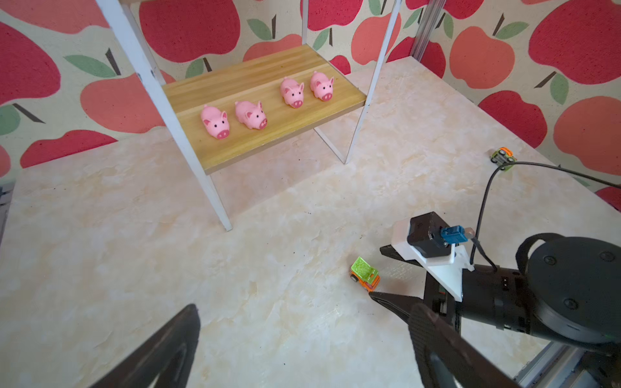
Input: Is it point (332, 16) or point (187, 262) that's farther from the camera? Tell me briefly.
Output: I'd go with point (332, 16).
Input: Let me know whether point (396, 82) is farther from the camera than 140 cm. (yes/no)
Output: No
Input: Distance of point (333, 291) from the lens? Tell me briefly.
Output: 35.7 cm, roughly.
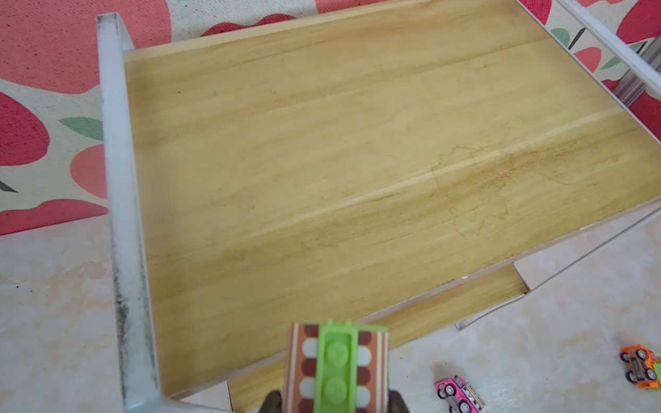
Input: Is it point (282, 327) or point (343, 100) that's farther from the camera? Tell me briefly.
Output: I'd go with point (343, 100).
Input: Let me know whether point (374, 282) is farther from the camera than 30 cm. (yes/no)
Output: No
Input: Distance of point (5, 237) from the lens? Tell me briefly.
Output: 51.8 cm, roughly.
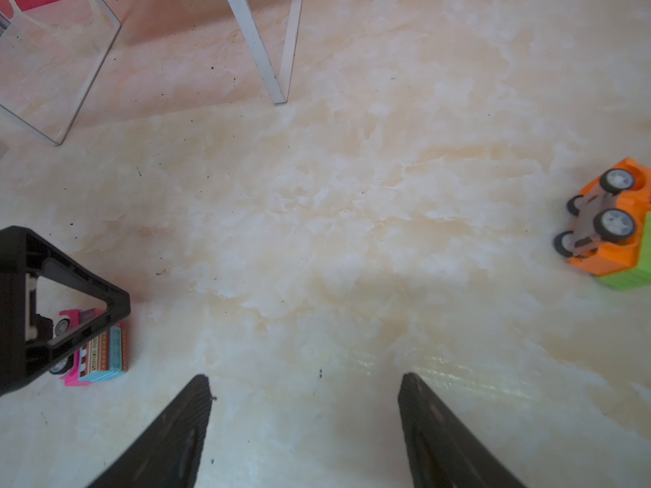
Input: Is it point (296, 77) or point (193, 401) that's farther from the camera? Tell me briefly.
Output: I'd go with point (296, 77).
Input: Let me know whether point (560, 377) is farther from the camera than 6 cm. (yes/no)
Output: Yes
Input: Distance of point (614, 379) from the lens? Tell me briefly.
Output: 13.6 cm, roughly.
